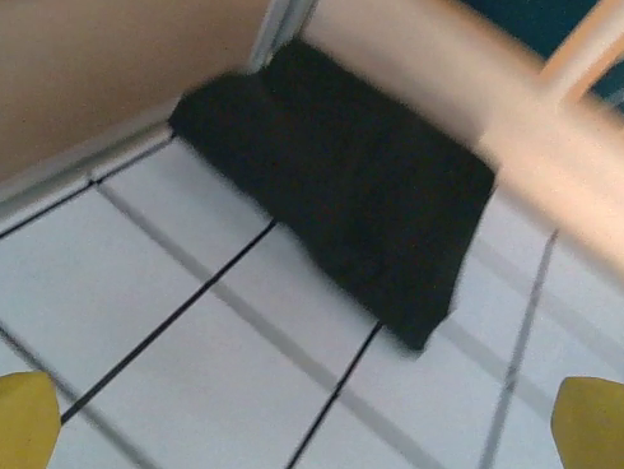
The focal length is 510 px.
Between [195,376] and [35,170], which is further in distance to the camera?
[35,170]

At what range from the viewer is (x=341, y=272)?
326mm

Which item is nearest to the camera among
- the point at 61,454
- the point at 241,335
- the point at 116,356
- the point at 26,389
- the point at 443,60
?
the point at 26,389

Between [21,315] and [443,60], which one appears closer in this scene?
[21,315]

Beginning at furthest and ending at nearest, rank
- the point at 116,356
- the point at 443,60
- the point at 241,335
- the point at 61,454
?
the point at 443,60
the point at 241,335
the point at 116,356
the point at 61,454

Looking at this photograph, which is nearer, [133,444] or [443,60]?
[133,444]

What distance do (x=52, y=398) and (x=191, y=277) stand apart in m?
0.214

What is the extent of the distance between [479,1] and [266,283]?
32.2cm

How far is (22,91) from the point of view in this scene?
0.963ft

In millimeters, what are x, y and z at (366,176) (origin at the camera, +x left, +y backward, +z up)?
(-39, -361, 42)

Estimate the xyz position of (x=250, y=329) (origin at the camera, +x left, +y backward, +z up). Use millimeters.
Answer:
(37, -301, -56)

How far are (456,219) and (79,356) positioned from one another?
0.273 meters

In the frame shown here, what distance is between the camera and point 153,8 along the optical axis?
0.345 meters

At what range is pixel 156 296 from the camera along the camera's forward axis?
0.289 metres

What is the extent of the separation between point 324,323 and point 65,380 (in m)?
0.153

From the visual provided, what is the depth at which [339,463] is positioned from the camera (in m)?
0.275

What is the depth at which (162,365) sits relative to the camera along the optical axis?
0.267m

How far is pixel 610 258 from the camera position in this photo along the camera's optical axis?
1.635ft

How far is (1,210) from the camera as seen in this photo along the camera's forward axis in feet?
0.920

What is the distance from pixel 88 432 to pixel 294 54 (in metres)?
0.337

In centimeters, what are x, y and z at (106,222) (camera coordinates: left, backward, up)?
(12.6, -30.3, 0.7)

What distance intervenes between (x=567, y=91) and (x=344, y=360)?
321mm

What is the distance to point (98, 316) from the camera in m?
0.268
